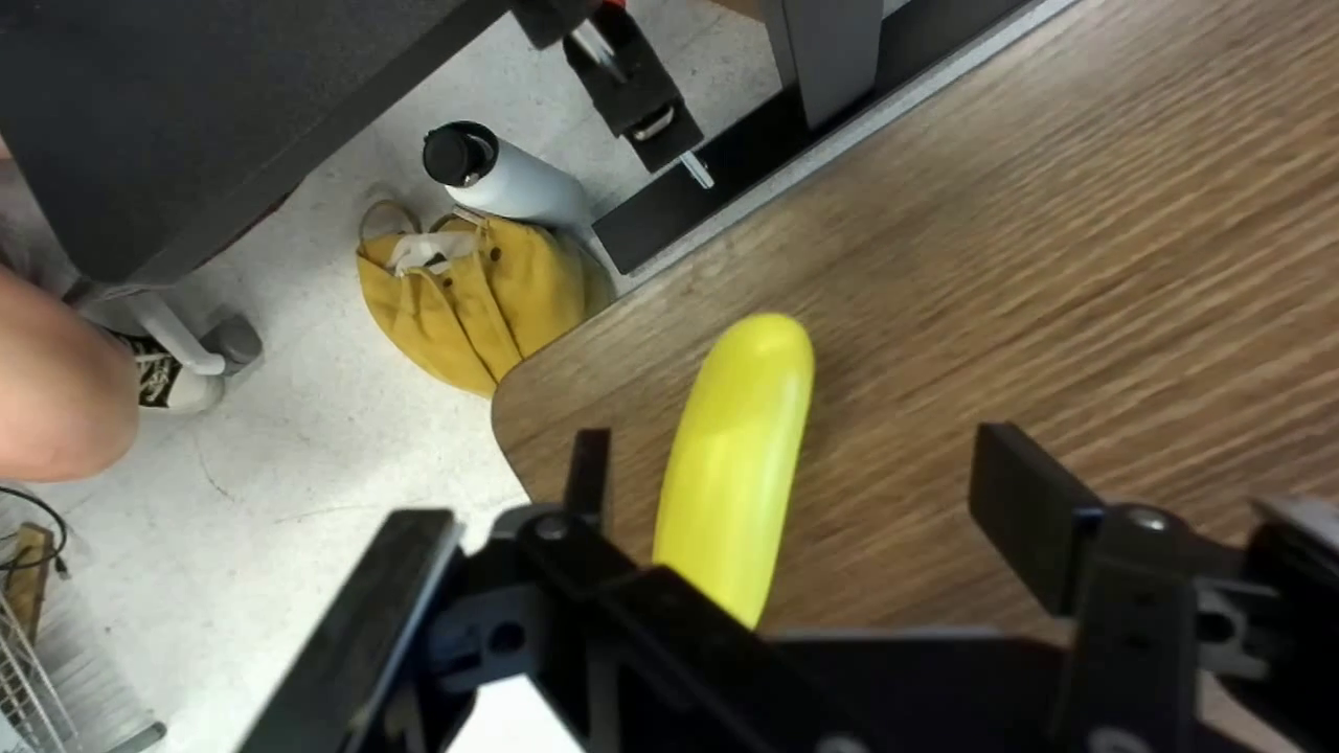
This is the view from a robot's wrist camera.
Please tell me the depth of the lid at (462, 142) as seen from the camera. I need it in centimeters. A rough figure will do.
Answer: The camera is 66 centimeters from the lid at (462, 142).
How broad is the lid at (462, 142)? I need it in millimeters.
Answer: roughly 61 millimeters
